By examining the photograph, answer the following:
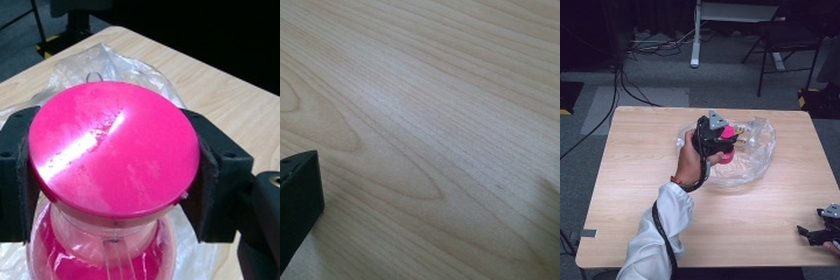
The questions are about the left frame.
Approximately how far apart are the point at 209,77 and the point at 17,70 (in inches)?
48.82

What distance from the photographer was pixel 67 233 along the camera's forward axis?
3.72 inches

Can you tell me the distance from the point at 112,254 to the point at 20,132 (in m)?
0.046

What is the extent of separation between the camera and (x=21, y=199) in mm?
75

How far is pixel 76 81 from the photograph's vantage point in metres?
0.288

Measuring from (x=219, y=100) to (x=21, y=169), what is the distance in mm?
419

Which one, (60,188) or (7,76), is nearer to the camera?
(60,188)

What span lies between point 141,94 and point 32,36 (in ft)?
5.954

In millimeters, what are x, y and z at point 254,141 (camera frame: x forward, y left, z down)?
(417, -141, 1)

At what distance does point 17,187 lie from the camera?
0.073m

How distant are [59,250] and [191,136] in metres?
0.057

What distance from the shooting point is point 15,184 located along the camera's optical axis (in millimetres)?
72

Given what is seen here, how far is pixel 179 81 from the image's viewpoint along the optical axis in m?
0.483

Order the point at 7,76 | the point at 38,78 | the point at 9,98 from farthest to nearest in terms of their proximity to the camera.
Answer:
1. the point at 7,76
2. the point at 38,78
3. the point at 9,98

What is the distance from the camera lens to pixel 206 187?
0.086 m

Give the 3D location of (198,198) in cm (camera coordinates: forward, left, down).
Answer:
(9.1, -1.6, 1.7)

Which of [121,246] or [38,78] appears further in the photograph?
[38,78]

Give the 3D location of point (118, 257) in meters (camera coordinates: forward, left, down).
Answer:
(0.095, 0.007, 0.036)

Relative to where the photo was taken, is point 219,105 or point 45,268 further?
point 219,105

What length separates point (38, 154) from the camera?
2.95 inches

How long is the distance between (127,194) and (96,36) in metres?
0.524

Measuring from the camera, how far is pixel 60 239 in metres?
0.098

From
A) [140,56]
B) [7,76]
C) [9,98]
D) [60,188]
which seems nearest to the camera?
[60,188]
